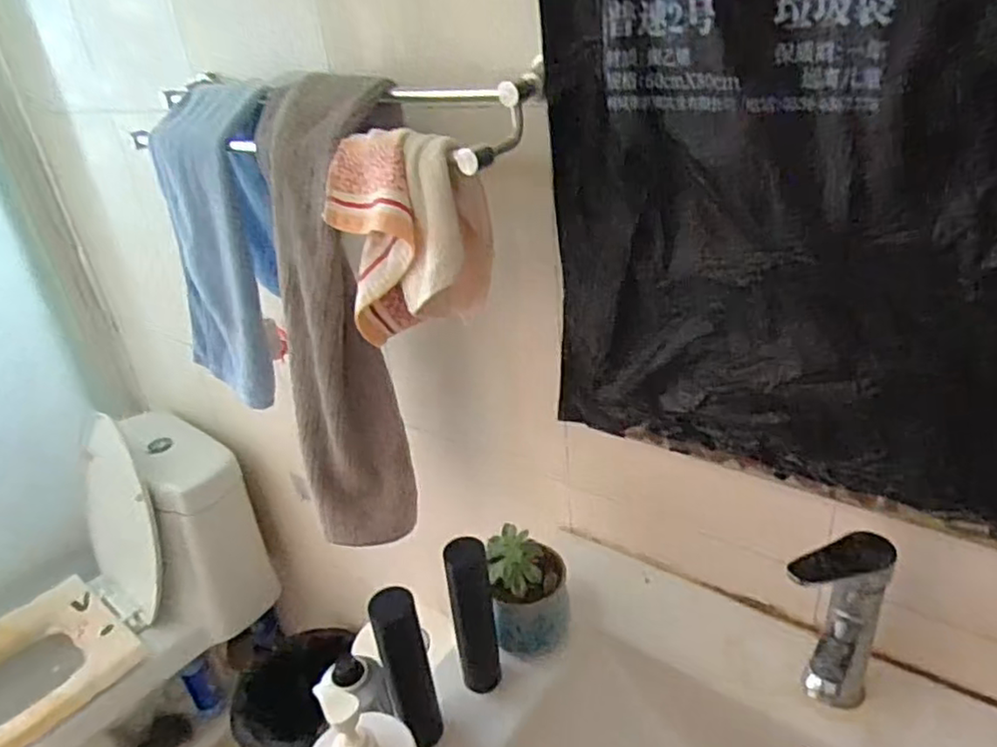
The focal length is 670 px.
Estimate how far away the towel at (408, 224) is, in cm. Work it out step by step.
Edges: (380, 129), (380, 348)
Actual span ≈ 21.1 cm
Span in the image = 348 - 129 = 219 px
Depth = focal length × actual span / span in the image = 670 × 21.1 / 219 = 64.6 cm
